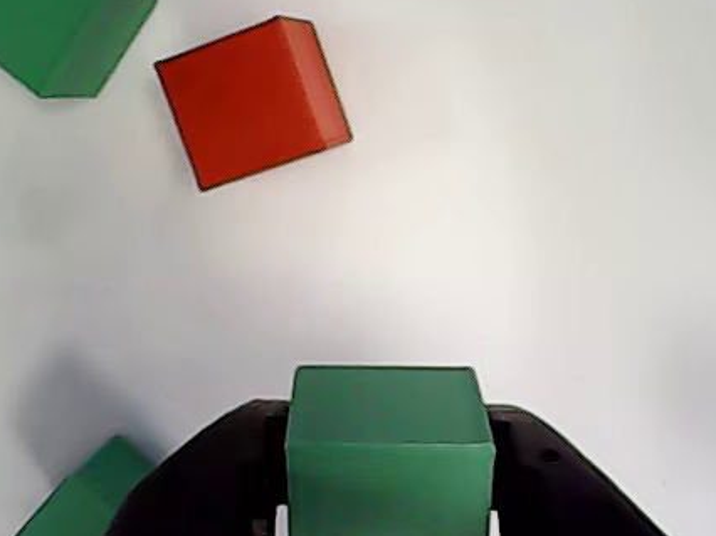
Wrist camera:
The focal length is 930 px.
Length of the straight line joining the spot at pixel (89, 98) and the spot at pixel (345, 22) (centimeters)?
Somewhere around 5.0 cm.
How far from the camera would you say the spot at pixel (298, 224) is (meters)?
It's 0.162 m away.
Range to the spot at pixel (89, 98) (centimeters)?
Approximately 16.4 cm.
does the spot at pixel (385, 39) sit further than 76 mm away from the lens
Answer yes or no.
Yes.
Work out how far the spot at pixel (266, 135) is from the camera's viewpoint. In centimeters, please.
The depth is 13.9 cm.
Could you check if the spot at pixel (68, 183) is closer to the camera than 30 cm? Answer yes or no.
Yes.
